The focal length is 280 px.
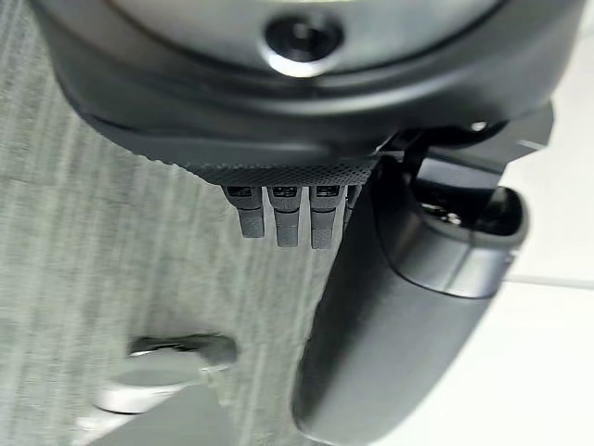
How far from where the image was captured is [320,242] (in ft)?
0.616

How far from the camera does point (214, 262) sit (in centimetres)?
55.6

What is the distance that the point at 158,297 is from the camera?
1.714 ft

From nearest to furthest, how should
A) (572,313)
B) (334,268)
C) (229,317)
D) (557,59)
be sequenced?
(557,59) → (334,268) → (572,313) → (229,317)

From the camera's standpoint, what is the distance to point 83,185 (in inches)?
18.70

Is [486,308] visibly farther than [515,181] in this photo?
No

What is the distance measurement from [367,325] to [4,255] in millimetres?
626

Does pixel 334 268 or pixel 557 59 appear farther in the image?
pixel 334 268

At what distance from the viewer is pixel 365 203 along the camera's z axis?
6.0 centimetres

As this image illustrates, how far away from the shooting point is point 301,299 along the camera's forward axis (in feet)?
2.055

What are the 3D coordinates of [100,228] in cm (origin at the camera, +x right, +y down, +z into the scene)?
(-36.2, -1.1, 48.7)

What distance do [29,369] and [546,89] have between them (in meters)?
0.692

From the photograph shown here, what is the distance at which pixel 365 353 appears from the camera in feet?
0.204

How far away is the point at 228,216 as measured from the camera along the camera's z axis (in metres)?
0.564

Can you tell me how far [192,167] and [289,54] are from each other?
53 mm

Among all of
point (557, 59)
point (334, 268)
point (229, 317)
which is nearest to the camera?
point (557, 59)

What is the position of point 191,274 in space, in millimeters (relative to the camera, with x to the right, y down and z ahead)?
(-227, 77, 542)

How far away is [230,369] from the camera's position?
1.880ft

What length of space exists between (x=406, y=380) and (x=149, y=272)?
55.3 centimetres

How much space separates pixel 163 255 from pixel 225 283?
0.126 meters

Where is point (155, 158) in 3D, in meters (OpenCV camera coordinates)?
(-0.037, -0.019, 0.068)

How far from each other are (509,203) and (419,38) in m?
0.037

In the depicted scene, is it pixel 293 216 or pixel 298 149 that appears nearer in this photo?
pixel 298 149
